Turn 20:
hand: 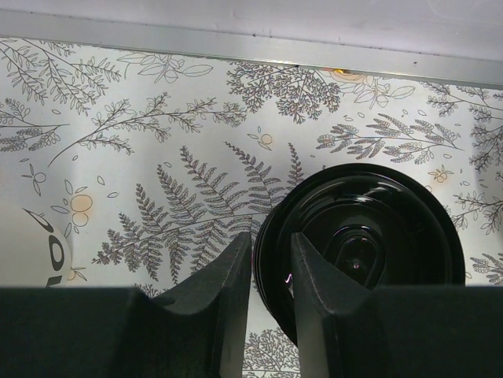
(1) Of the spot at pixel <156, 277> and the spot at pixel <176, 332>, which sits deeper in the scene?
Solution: The spot at pixel <156, 277>
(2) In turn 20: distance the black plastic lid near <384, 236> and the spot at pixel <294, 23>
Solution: Approximately 6.8 inches
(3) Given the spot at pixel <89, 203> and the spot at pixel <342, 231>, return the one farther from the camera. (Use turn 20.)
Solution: The spot at pixel <89, 203>
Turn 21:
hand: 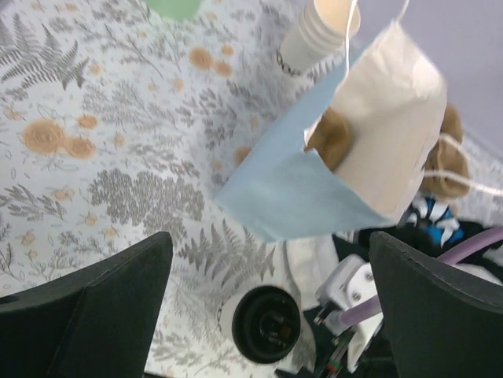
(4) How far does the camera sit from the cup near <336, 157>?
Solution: Approximately 20.9 inches
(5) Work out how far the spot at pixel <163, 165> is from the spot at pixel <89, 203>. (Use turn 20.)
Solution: Approximately 2.0 inches
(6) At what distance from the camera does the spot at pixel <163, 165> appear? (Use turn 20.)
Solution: Approximately 8.9 inches
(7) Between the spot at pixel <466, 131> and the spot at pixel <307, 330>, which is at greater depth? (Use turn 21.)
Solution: The spot at pixel <466, 131>
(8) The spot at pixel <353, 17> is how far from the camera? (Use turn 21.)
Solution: Approximately 20.3 inches
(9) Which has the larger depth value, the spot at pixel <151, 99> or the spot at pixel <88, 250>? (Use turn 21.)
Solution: The spot at pixel <151, 99>
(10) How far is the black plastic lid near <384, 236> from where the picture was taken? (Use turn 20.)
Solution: Approximately 6.1 inches
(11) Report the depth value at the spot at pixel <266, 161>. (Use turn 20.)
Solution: Approximately 9.1 inches
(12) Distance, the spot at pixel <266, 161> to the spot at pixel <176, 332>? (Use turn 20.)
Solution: Approximately 7.4 inches
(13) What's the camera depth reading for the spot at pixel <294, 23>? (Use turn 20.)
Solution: Approximately 9.8 inches
